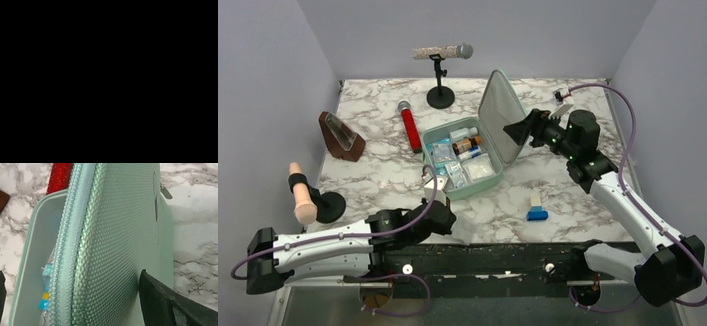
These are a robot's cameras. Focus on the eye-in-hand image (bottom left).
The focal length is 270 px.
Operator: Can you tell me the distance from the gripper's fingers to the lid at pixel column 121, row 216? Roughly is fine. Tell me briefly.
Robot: Around 4 cm to the lid at pixel column 121, row 216.
